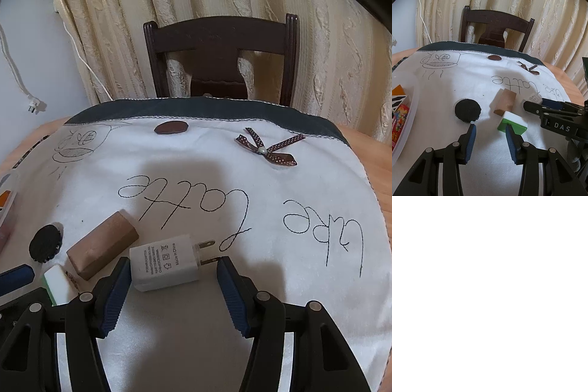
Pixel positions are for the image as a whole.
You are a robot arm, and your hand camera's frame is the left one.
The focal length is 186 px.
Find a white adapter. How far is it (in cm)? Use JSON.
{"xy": [163, 264], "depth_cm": 11.0}
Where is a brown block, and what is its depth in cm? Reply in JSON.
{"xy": [102, 244], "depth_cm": 13.4}
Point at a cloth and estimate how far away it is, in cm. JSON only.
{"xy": [310, 286], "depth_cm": 9.8}
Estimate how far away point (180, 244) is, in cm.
11.5
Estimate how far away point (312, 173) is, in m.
0.157
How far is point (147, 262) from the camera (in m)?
0.112
